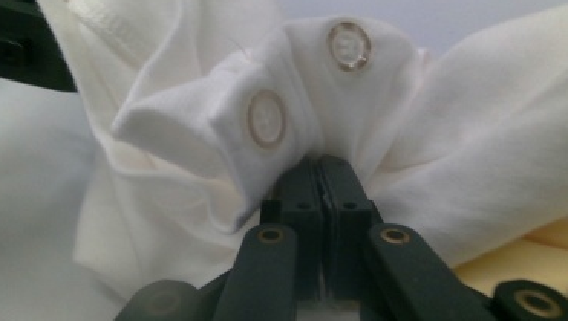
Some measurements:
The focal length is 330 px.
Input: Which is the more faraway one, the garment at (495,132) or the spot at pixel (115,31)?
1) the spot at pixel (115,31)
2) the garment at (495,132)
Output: 1)
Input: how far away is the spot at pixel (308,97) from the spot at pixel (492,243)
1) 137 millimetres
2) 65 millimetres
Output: 2)
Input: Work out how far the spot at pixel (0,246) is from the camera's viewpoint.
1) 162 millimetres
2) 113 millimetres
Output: 1)
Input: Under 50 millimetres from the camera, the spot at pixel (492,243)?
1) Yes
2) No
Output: 2)
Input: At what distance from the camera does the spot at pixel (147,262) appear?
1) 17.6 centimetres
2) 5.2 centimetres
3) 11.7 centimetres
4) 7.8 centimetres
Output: 3)
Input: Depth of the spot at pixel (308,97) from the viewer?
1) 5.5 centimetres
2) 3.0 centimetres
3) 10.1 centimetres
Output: 3)
